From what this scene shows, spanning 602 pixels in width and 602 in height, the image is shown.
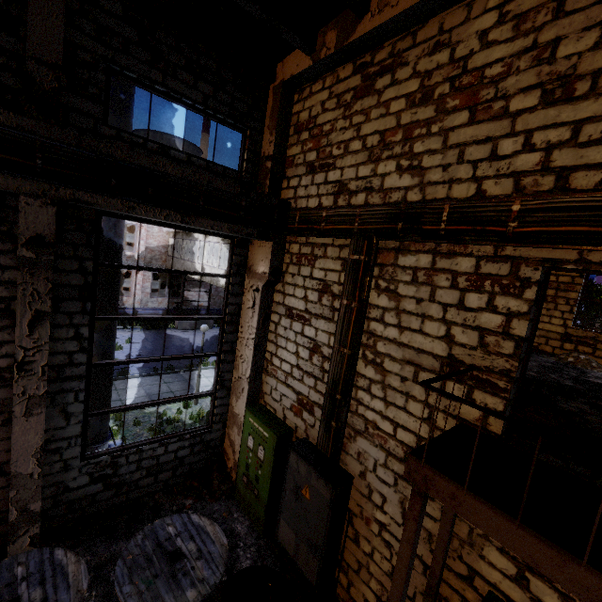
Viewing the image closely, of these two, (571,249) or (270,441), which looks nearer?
(571,249)

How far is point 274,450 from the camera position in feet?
21.1

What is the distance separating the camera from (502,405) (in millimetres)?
3795

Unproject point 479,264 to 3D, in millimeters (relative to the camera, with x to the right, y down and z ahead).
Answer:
(2399, -487, 4051)

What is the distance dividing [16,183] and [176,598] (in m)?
6.05

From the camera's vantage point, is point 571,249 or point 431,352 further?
point 431,352

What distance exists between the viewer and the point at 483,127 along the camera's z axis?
4.06m

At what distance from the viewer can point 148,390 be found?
13281 mm

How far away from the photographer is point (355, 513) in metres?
5.46

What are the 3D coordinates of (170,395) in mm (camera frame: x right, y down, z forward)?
(-5701, 4137, 13172)

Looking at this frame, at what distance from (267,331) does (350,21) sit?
646cm

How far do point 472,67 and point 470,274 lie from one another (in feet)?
9.50

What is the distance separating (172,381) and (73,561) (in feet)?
35.2

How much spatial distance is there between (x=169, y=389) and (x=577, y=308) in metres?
16.2

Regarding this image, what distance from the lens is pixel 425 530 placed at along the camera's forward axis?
4477mm

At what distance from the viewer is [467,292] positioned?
13.6 ft

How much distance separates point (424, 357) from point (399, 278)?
1.31 metres

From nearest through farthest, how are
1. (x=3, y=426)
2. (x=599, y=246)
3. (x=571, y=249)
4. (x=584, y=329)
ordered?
(x=599, y=246) < (x=571, y=249) < (x=3, y=426) < (x=584, y=329)

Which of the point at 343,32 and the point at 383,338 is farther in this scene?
the point at 343,32

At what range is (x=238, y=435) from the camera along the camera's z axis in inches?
310

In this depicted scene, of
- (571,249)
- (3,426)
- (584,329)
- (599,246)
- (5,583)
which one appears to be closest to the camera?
(599,246)

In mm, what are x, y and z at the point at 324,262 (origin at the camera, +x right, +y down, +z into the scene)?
(480, -793, 6270)

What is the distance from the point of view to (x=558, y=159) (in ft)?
11.4
